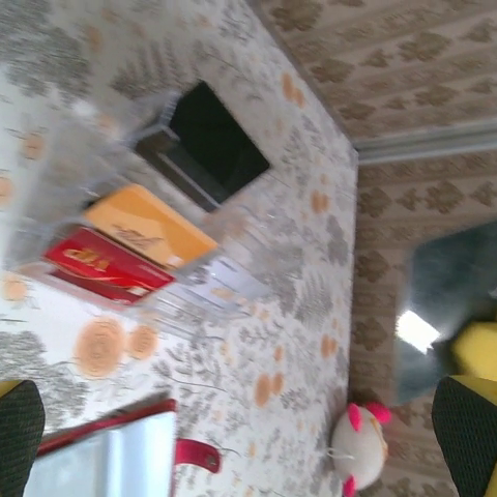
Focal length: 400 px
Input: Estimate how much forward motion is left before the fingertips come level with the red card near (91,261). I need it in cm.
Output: approx. 14.8 cm
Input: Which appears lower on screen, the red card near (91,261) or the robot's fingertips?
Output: the robot's fingertips
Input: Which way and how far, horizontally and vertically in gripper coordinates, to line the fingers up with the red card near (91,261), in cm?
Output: 8.6 cm to the left, 4.2 cm down
